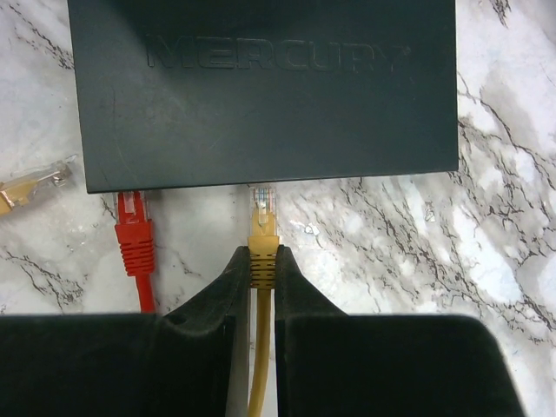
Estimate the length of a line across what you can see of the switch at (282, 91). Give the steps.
Real size ≈ 15.6 cm
Edges: (77, 96), (455, 88)
Size in pixels = √((455 - 77)² + (96 - 88)²) = 378 px
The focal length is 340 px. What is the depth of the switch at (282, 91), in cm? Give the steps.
Distance from the camera = focal length × real size / size in pixels = 340 × 15.6 / 378 = 14.0 cm
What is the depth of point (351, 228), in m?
0.17
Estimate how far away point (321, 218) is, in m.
0.17
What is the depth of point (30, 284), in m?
0.14
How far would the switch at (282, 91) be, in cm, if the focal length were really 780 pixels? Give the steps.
Distance from the camera = focal length × real size / size in pixels = 780 × 15.6 / 378 = 32.2 cm
